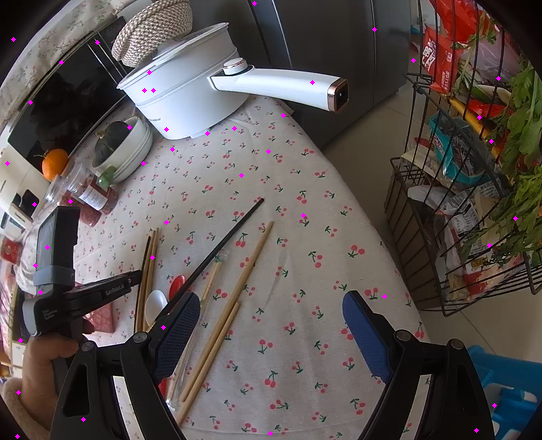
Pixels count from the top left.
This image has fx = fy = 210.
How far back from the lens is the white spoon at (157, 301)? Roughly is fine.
22cm

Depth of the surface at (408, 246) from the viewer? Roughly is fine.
36cm

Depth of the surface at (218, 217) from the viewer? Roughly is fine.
26cm

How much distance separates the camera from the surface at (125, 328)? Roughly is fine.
23cm

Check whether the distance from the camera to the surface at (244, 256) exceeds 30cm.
no

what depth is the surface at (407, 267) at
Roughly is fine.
38cm

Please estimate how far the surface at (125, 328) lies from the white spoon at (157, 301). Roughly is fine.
9cm

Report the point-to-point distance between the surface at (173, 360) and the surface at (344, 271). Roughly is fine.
17cm

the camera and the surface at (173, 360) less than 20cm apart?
yes

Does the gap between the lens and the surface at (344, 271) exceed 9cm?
yes

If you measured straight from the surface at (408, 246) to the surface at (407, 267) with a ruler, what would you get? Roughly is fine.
5cm

